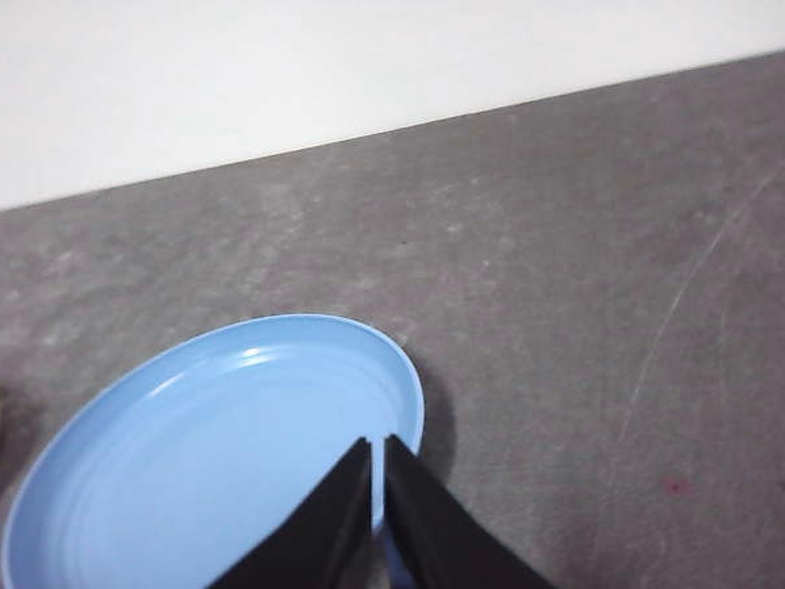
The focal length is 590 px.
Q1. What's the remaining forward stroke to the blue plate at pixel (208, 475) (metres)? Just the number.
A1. 0.145

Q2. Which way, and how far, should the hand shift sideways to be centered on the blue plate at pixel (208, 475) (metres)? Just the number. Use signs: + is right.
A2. -0.084

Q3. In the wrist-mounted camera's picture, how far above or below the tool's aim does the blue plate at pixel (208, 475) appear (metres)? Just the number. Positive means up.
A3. -0.112

